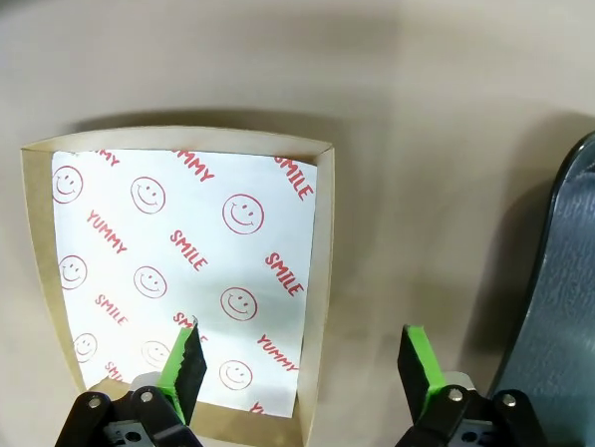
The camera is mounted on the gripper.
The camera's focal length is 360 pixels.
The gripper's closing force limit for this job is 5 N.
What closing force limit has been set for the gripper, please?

5 N

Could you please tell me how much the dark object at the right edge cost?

I can't tell its price from the photo.

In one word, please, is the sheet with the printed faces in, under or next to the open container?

In

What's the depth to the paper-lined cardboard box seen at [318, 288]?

5.7 in

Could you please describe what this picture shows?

A gripper with black and green fingers is above a beige surface, near a brown cardboard tray lined with white paper printed in red, with part of a dark, glossy object at the right edge.

